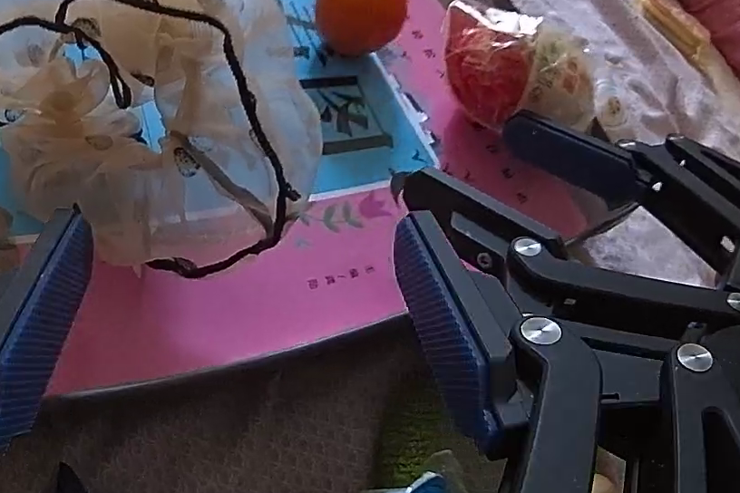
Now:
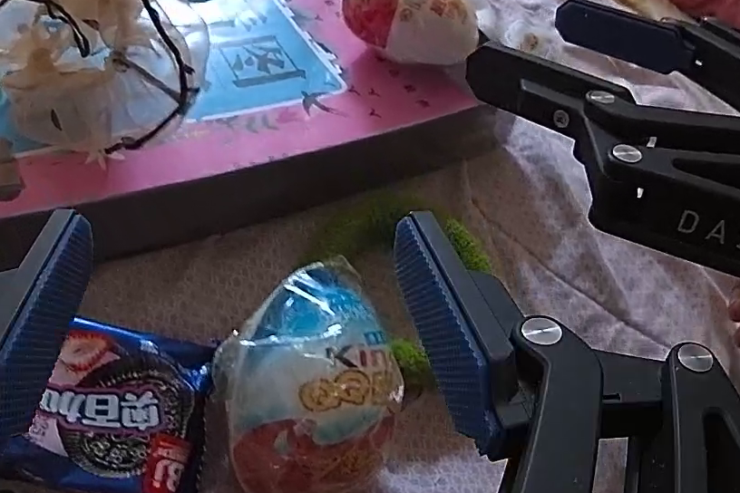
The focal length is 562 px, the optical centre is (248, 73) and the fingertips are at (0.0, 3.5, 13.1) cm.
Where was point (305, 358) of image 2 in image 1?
out of view
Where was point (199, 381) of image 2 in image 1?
out of view
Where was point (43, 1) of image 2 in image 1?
[72, 33]
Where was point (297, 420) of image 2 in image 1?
out of view
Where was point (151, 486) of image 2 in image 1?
out of view
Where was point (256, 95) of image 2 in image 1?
[335, 170]
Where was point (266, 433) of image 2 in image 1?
out of view
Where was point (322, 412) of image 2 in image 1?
out of view
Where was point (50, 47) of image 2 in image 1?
[75, 94]
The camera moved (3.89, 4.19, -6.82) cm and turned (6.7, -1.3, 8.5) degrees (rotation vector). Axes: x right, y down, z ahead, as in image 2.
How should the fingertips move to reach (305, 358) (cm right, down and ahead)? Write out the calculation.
Same point in image 1: out of view, so can't triangulate
Depth ≈ 12.8 cm
Right of the camera ≈ 1.4 cm
Down from the camera ≈ 7.2 cm
Offset = (right, down, depth) − fingertips = (1.4, 7.2, 12.8) − (0.0, 3.5, 13.1) = (1.4, 3.7, -0.3) cm
Between the fingers? no
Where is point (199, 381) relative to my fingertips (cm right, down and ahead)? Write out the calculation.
Same point in image 1: out of view, so can't triangulate
Depth ≈ 14.5 cm
Right of the camera ≈ -1.4 cm
Down from the camera ≈ 9.0 cm
Offset = (right, down, depth) − fingertips = (-1.4, 9.0, 14.5) − (0.0, 3.5, 13.1) = (-1.4, 5.5, 1.4) cm
Between the fingers? no
